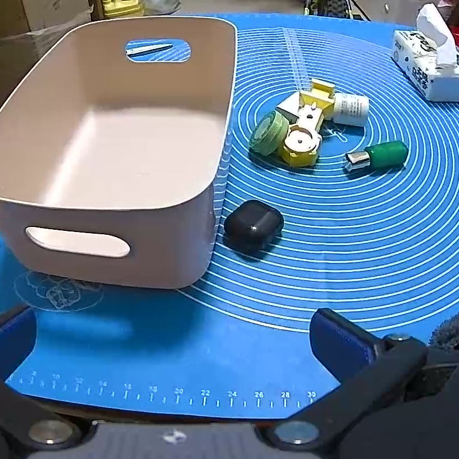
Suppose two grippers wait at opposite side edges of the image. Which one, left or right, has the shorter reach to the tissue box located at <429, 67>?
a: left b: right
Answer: b: right
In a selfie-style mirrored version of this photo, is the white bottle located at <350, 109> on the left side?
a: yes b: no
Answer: a: yes
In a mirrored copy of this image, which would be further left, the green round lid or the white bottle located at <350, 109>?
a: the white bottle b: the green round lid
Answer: a: the white bottle
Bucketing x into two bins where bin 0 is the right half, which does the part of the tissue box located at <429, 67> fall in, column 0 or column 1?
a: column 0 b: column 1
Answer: a: column 0
